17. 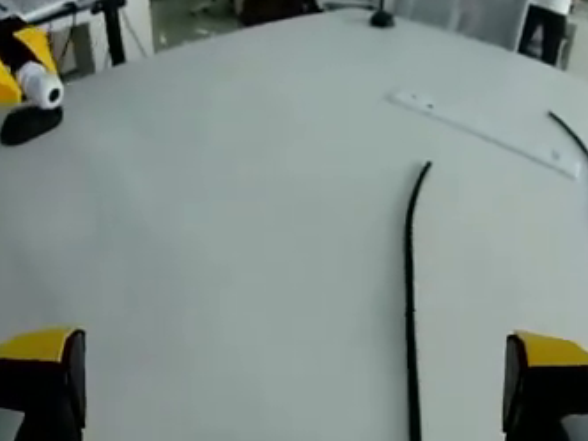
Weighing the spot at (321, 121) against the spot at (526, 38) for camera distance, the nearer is the spot at (321, 121).
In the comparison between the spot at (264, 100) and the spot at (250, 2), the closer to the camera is the spot at (264, 100).
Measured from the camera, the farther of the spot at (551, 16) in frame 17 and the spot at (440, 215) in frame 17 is the spot at (551, 16) in frame 17.
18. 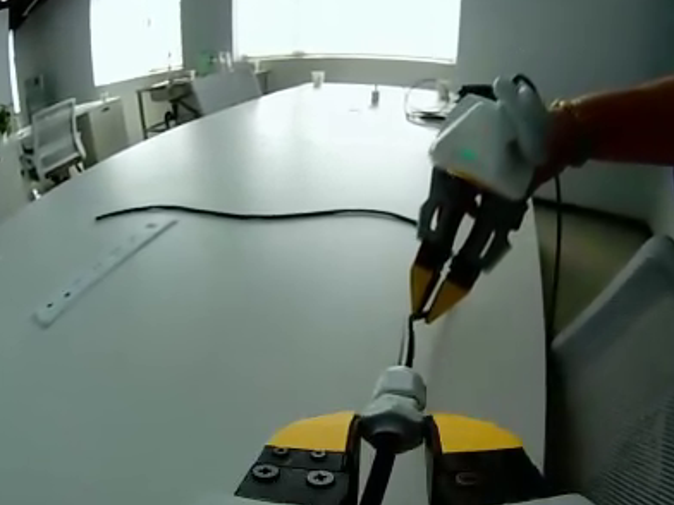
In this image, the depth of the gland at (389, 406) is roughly 0.109 m.
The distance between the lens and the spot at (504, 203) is 0.254 m.
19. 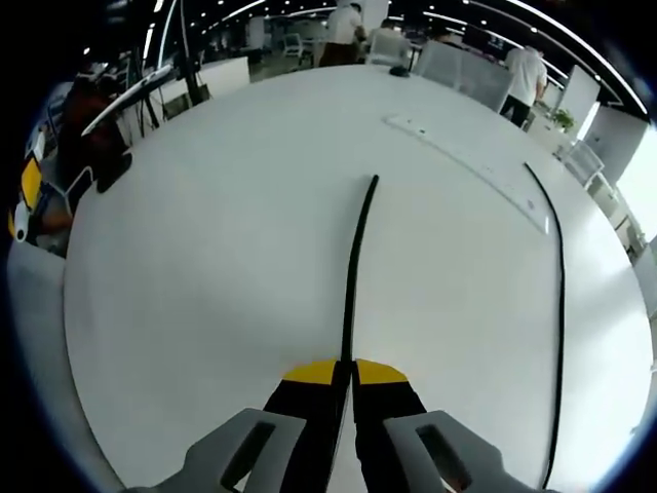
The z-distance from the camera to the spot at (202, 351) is 0.119 m.
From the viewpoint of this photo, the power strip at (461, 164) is 0.248 m away.
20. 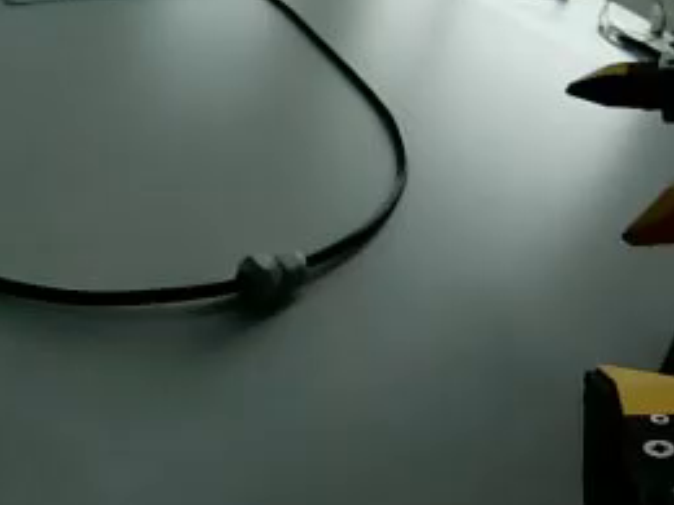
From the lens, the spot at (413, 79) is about 0.513 m away.
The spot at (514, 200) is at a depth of 0.389 m.
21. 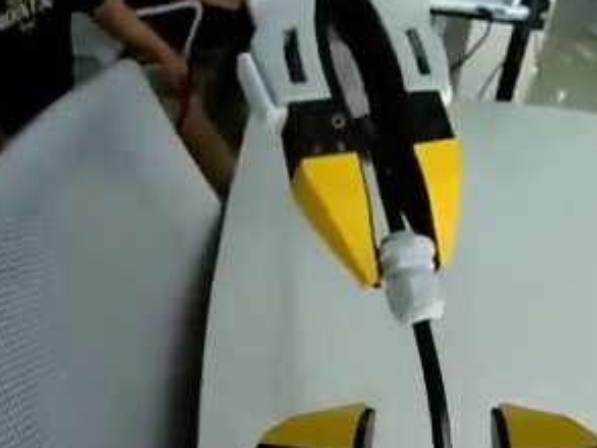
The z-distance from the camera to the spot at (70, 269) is 0.250 m.
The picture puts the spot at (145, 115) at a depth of 0.329 m.
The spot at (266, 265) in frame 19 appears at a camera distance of 0.156 m.
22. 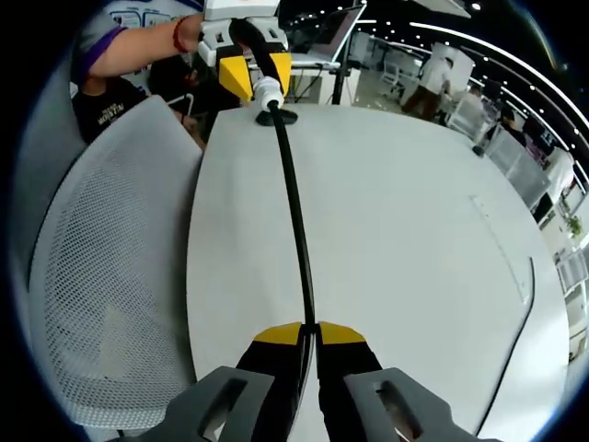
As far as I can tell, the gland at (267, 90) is 0.112 m from the camera.
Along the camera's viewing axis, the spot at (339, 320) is 0.184 m out.
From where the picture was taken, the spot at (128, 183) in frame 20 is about 0.290 m away.
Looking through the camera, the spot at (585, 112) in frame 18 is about 0.238 m away.
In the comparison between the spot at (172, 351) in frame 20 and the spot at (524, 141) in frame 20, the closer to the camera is the spot at (172, 351) in frame 20.
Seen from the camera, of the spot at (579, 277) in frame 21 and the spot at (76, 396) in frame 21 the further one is the spot at (579, 277) in frame 21.
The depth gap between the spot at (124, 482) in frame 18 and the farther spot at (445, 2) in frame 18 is 1.690 m.
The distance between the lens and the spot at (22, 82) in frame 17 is 0.157 m.
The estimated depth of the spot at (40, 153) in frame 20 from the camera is 0.282 m.
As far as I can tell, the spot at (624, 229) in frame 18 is 2.011 m from the camera.
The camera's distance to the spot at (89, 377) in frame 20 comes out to 0.200 m.
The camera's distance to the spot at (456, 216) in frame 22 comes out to 0.294 m.
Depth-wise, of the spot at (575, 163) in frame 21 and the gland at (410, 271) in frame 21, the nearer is the gland at (410, 271) in frame 21.
